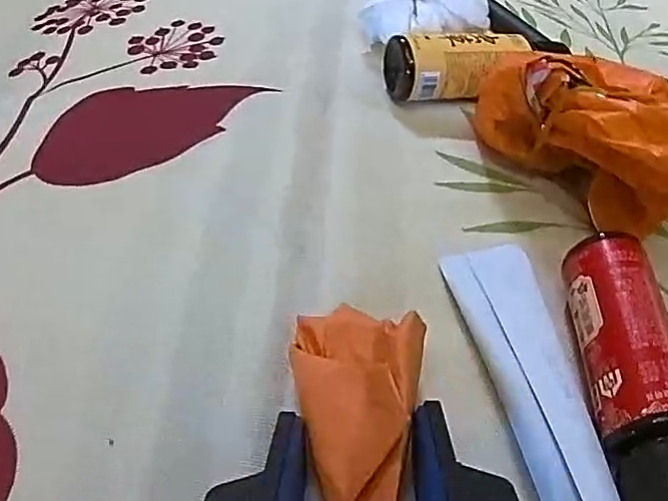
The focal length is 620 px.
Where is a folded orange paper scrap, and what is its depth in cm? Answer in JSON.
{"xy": [360, 407], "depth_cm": 11.8}
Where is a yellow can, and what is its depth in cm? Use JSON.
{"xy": [455, 66], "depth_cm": 19.7}
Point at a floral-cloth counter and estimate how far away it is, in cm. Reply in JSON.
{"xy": [109, 307], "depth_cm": 14.6}
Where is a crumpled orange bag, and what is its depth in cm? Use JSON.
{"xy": [610, 141], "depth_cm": 13.9}
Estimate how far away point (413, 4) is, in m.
0.212
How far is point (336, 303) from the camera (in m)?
0.152
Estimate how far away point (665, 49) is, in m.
0.265
